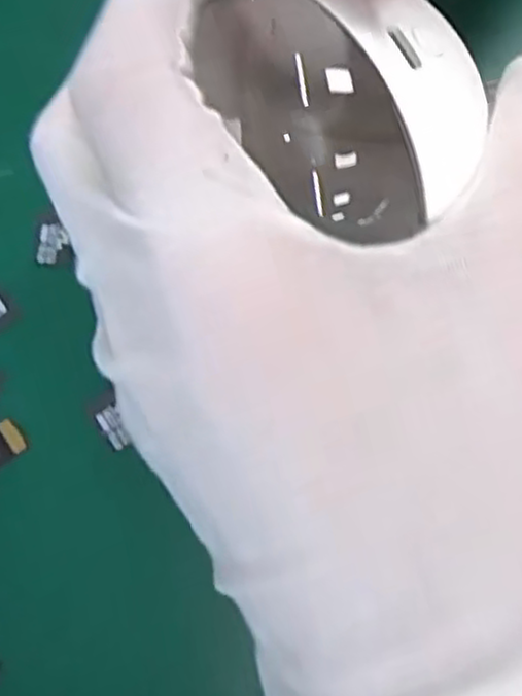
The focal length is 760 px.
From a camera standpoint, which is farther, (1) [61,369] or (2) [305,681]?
(1) [61,369]

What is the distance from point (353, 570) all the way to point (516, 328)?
5.1cm

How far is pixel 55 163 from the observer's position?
0.490 ft

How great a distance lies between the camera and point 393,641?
131 mm

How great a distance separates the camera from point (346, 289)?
0.129 meters

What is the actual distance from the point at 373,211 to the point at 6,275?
114mm

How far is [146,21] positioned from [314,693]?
0.123 meters

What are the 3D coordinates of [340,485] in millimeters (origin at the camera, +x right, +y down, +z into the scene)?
(13, 22, 127)

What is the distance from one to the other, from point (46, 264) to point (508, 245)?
0.432 feet

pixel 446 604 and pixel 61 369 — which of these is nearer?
pixel 446 604

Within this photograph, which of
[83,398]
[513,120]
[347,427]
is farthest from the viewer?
[83,398]

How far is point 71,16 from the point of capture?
225mm

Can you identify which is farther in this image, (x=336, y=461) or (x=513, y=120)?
(x=513, y=120)

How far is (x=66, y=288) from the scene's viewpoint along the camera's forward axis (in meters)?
0.216

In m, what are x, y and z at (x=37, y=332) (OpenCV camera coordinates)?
(-0.059, -0.006, 0.215)

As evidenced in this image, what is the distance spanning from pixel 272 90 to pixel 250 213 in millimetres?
39

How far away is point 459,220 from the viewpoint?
0.143 meters

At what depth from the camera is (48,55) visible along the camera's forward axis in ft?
0.735

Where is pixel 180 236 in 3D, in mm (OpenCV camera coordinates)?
(-13, -19, 127)

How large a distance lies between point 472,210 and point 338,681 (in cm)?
8.8

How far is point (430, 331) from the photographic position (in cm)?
13.1

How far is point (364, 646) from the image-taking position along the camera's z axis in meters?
0.133

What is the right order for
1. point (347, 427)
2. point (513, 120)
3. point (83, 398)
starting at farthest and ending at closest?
point (83, 398)
point (513, 120)
point (347, 427)
